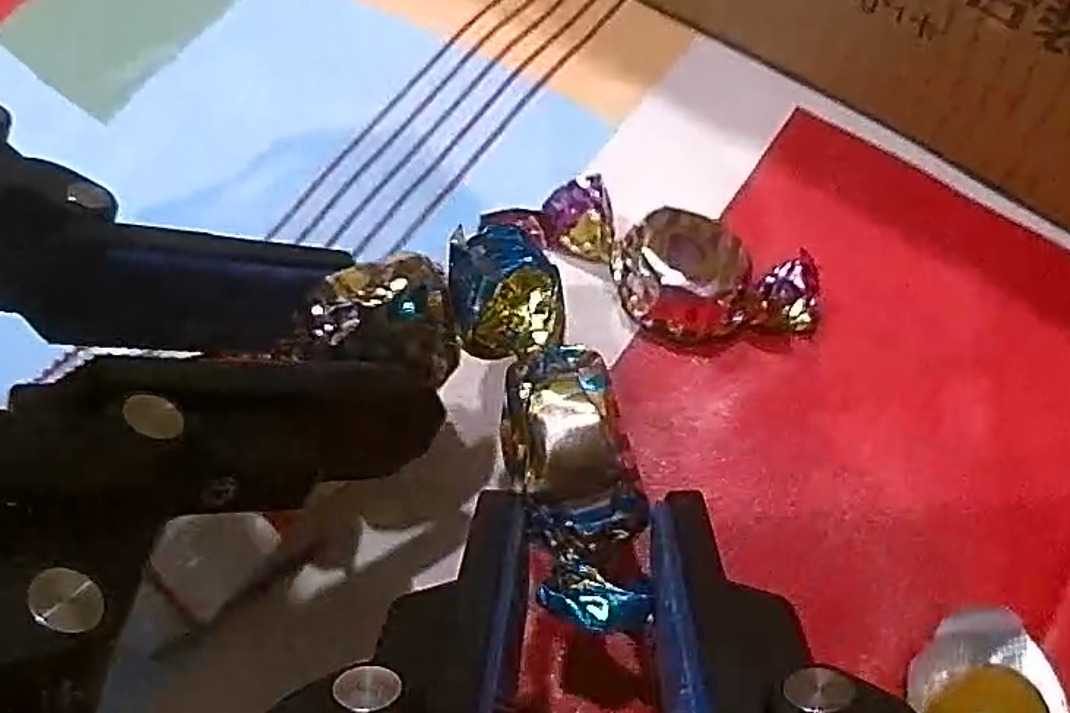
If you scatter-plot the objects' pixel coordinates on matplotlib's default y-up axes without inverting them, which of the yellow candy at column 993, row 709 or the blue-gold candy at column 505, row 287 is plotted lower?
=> the blue-gold candy
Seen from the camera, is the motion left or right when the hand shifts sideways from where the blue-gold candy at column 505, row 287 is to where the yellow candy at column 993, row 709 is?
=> right
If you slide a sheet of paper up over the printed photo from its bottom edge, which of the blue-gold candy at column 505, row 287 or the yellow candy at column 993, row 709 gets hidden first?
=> the yellow candy
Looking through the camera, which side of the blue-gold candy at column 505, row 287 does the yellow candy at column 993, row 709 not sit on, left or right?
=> left
